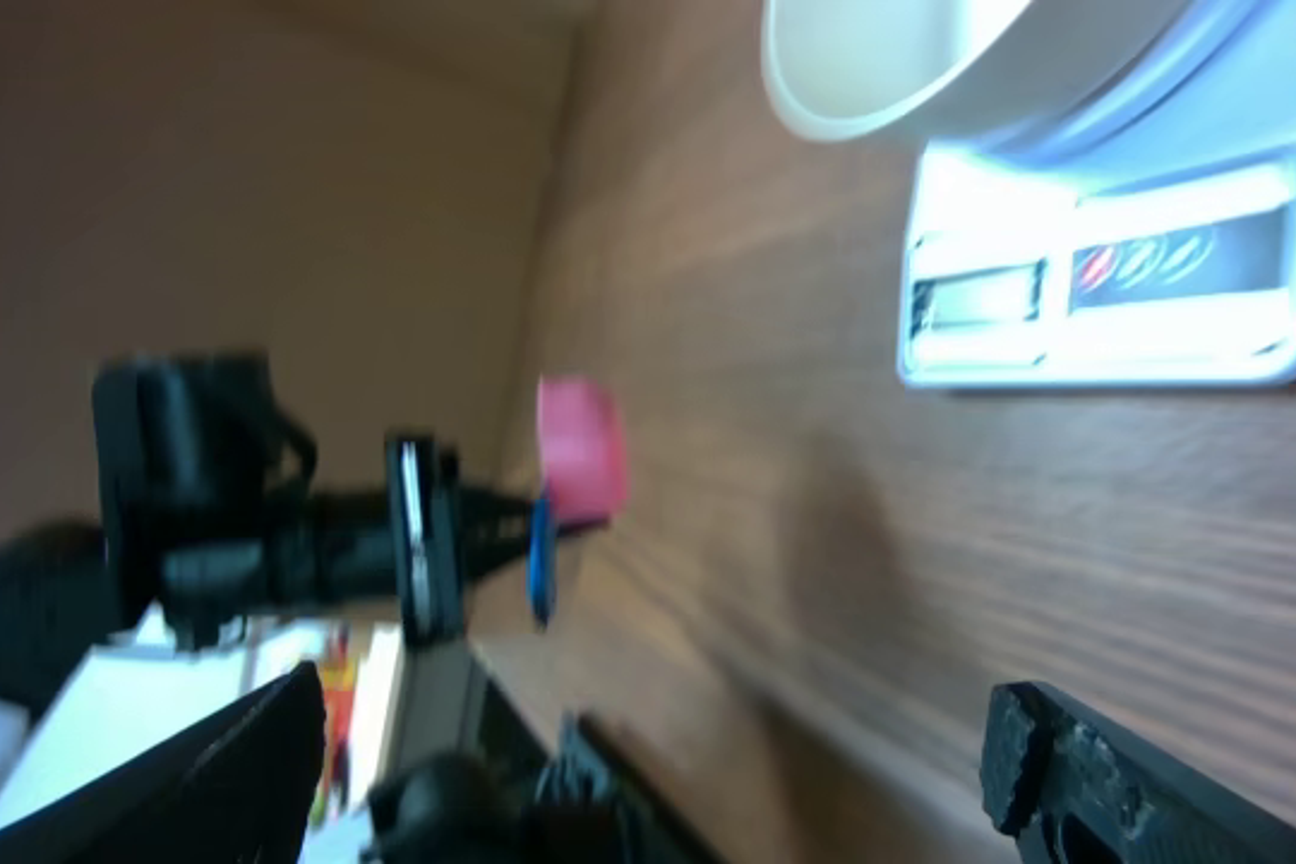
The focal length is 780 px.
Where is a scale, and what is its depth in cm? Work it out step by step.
Position in the image: (1124, 260)
Edge pixels: (1140, 58), (1140, 385)
Apparent span = 385 − 58 = 327 px
Actual span ≈ 9.7 cm
Distance from the camera = focal length × actual span / apparent span = 780 × 9.7 / 327 = 23.1 cm
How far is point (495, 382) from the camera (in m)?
0.952
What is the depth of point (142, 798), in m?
0.063
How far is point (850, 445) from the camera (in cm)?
38.1
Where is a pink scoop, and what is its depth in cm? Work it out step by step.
Position in the image: (582, 445)
Edge pixels: (573, 377), (589, 522)
Apparent span = √((589 − 573)² + (522 − 377)²) = 146 px
Actual span ≈ 7.1 cm
Distance from the camera = focal length × actual span / apparent span = 780 × 7.1 / 146 = 37.9 cm
